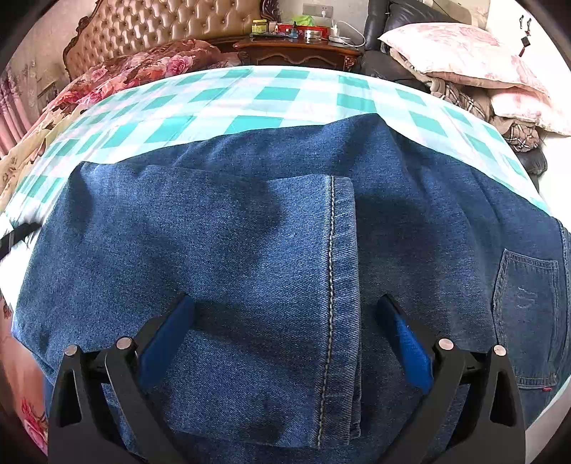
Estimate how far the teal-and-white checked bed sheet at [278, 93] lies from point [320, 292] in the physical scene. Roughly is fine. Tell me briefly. Straight line: 29 centimetres.
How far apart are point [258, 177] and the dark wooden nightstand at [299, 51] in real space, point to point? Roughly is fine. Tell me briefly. 97 centimetres or so.
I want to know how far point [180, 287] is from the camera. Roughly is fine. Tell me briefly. Approximately 11 centimetres.
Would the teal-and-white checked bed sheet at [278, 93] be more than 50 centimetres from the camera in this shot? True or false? False
